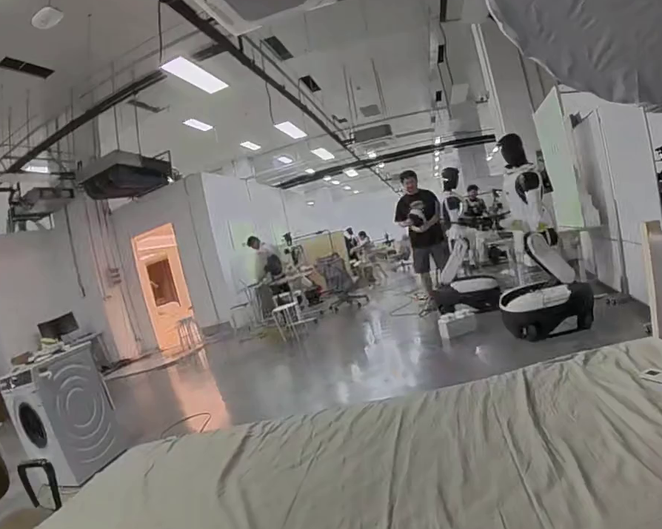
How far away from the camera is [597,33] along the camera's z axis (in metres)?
0.974

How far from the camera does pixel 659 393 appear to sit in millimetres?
719

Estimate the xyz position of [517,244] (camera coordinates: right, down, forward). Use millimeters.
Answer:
(1415, -188, 3023)

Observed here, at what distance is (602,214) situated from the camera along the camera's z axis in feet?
11.118

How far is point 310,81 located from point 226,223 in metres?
3.430

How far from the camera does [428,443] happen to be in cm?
88.0

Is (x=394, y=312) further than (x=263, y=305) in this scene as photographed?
No

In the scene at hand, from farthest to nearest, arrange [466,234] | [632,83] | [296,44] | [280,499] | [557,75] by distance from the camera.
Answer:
[296,44], [466,234], [557,75], [632,83], [280,499]

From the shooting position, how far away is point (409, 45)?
7621mm

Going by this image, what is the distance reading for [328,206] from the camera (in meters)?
8.041

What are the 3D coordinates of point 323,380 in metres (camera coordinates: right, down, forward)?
(-0.078, 0.969, 3.470)

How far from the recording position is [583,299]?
2.653 meters

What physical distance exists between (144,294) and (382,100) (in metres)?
5.937

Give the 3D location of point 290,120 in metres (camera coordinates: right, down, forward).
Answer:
(-0.873, -2.808, 8.050)

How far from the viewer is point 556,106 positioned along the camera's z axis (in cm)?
364.2

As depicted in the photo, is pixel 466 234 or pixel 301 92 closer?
pixel 466 234

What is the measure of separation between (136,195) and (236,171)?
201.6cm

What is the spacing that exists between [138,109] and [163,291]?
354.4cm

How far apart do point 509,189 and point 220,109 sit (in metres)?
6.639

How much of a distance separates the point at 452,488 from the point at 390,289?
6.394 m

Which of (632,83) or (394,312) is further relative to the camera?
(394,312)

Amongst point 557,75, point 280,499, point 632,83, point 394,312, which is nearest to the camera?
point 280,499

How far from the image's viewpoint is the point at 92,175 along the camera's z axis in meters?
6.551
